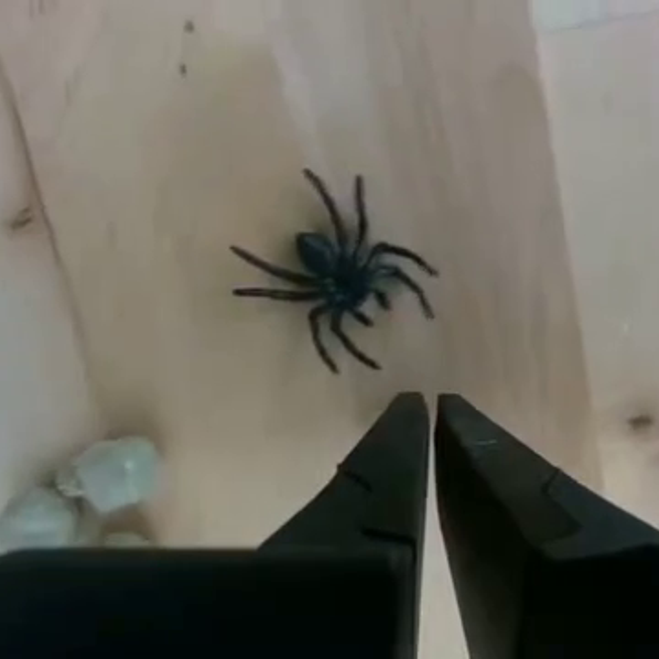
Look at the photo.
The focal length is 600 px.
The side offset from the fingertips to the black spider works out to 1.7 cm to the left.
